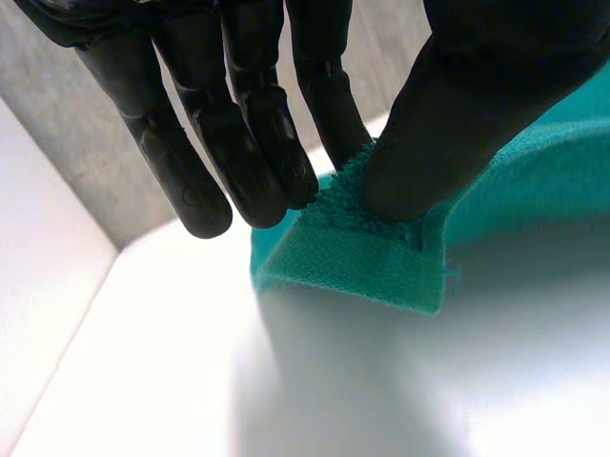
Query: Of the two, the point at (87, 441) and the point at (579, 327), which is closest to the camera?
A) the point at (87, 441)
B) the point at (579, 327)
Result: B
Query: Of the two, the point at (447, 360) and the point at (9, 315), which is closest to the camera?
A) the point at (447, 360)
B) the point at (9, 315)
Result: A
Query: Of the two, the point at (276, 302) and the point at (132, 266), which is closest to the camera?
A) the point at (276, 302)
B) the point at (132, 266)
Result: A
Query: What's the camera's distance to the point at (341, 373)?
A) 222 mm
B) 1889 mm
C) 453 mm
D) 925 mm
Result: A
